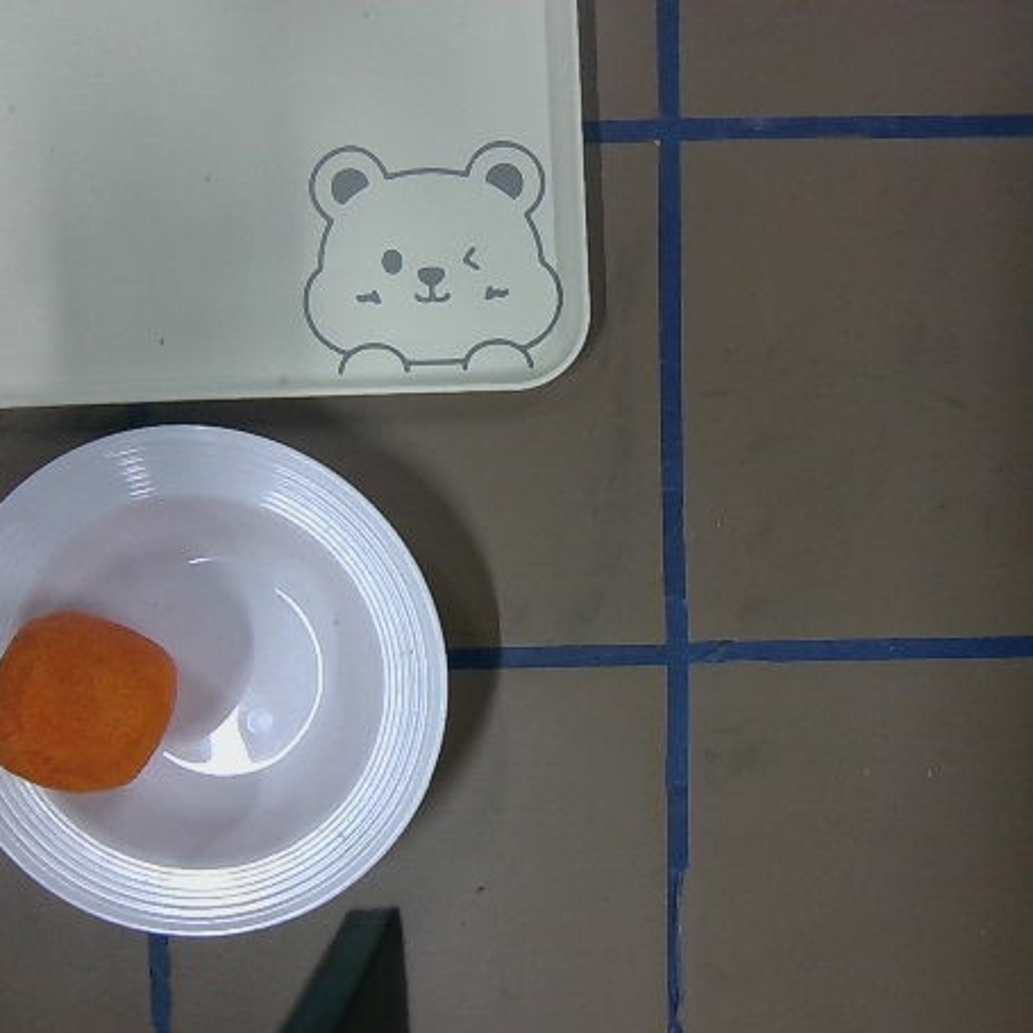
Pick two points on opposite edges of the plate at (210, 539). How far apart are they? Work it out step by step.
Real size: about 22.5 cm
Edge pixels: (190, 427), (190, 934)
Size in the image = 934 - 427 = 507 px
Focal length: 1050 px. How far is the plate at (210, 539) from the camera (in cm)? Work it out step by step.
Distance from the camera = focal length * real size / size in the image = 1050 * 22.5 / 507 = 46.6 cm
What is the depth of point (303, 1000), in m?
0.12
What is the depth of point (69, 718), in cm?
42.1
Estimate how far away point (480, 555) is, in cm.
48.4
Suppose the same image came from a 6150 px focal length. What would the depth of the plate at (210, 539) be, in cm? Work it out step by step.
Distance from the camera = focal length * real size / size in the image = 6150 * 22.5 / 507 = 272.9 cm
